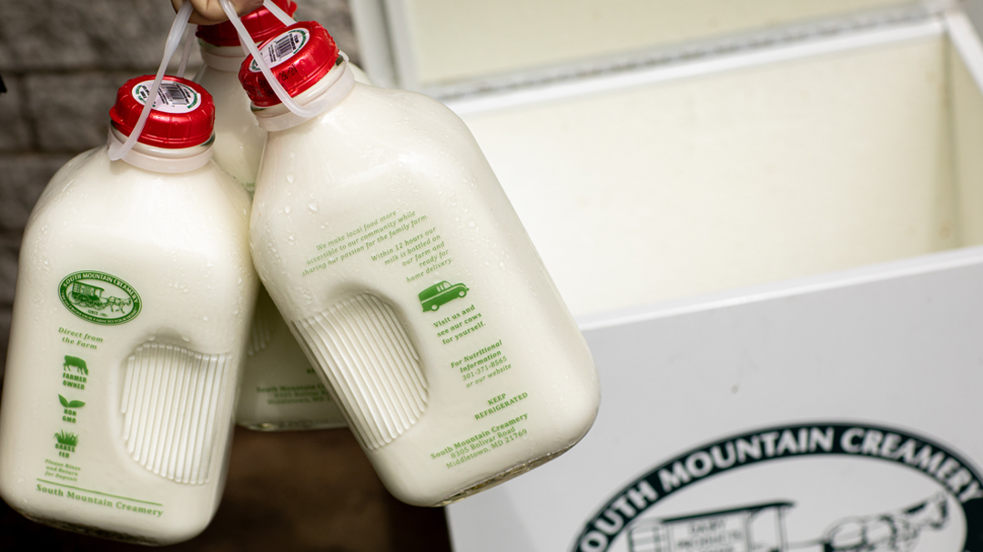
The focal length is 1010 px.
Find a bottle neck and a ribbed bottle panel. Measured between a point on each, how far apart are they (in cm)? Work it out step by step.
Bottle neck: pixel (163, 155), depth ≈ 48.8 cm
Ribbed bottle panel: pixel (368, 366), depth ≈ 52.8 cm
Gap in the image plane ≈ 14.1 cm
Depth gap = 52.8 − 48.8 = 4.0 cm
Distance = √(gap in the image plane² + depth gap²) = √(14.1² + 4.0²) = 14.7 cm
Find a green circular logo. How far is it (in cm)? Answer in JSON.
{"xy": [99, 297], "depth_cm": 49.4}
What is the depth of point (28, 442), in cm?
52.7
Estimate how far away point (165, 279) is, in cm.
49.0
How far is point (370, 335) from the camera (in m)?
0.525
